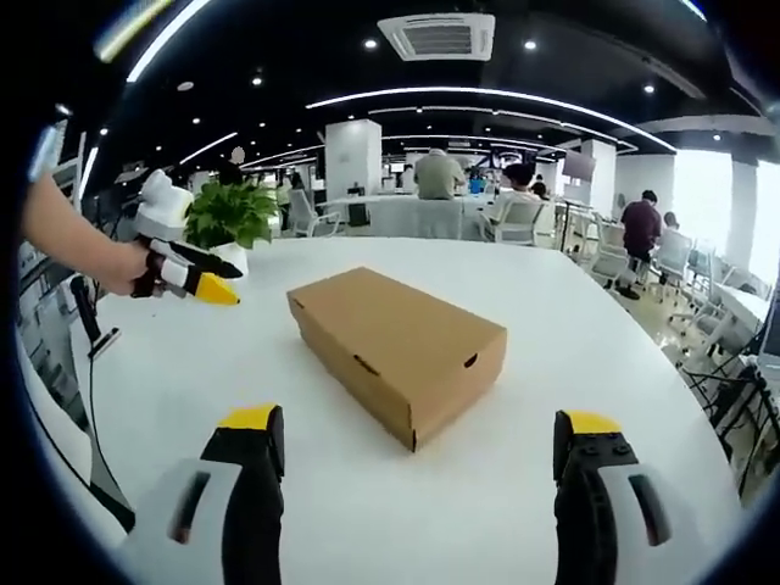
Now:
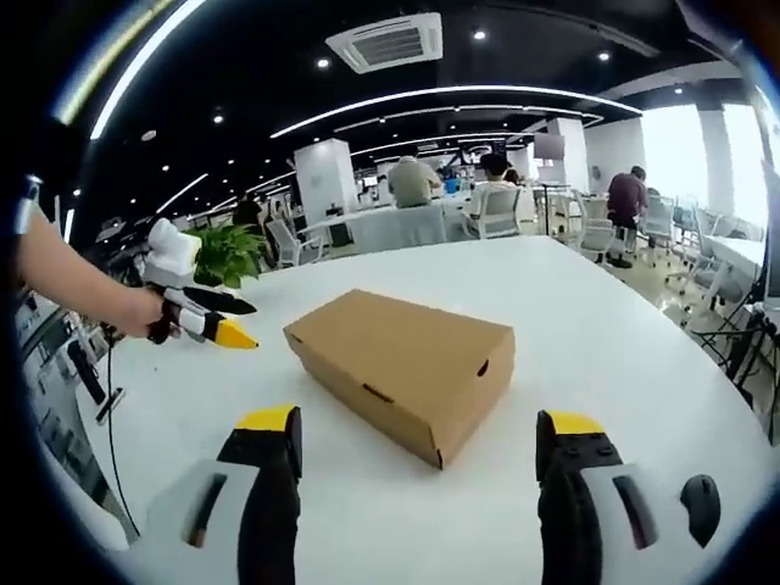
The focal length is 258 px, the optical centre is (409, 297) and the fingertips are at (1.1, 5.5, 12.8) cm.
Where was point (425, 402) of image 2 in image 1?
[409, 382]
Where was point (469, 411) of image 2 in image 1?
[452, 397]
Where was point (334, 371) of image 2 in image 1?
[328, 338]
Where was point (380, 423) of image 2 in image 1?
[362, 396]
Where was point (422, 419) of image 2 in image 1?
[403, 396]
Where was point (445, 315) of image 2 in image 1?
[444, 305]
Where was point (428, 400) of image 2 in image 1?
[412, 380]
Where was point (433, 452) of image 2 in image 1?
[408, 431]
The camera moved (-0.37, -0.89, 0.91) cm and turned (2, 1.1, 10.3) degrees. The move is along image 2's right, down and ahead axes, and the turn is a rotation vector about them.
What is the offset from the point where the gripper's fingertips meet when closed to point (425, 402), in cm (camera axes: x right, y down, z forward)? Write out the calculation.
Match in image 1: (409, 382)
Lens distortion: too large to triangulate
Estimated depth ~ 19.7 cm
Right of the camera ~ 1.3 cm
Down from the camera ~ 8.5 cm
Offset = (right, down, depth) - fingertips = (1.3, 8.5, 19.7) - (1.1, 5.5, 12.8) = (0.2, 3.0, 6.9) cm
Between the fingers? no
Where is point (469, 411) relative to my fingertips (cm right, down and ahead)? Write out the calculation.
Match in image 1: (452, 397)
Lens distortion: too large to triangulate
Estimated depth ~ 22.8 cm
Right of the camera ~ 5.9 cm
Down from the camera ~ 11.0 cm
Offset = (right, down, depth) - fingertips = (5.9, 11.0, 22.8) - (1.1, 5.5, 12.8) = (4.8, 5.5, 10.0) cm
Between the fingers? no
